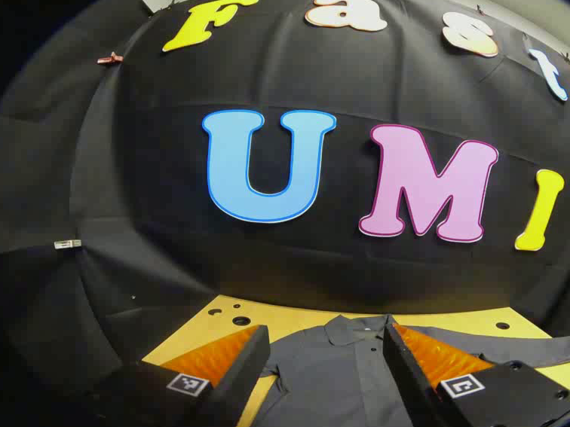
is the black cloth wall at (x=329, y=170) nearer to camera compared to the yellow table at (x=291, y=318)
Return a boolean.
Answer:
True
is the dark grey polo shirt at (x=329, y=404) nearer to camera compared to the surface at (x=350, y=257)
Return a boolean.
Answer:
True
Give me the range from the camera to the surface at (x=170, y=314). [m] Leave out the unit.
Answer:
0.706
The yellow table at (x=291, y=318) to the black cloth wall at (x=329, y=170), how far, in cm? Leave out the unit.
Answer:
46.9
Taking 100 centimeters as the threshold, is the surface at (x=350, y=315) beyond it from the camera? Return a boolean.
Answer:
False
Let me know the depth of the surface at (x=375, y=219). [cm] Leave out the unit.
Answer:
51.6
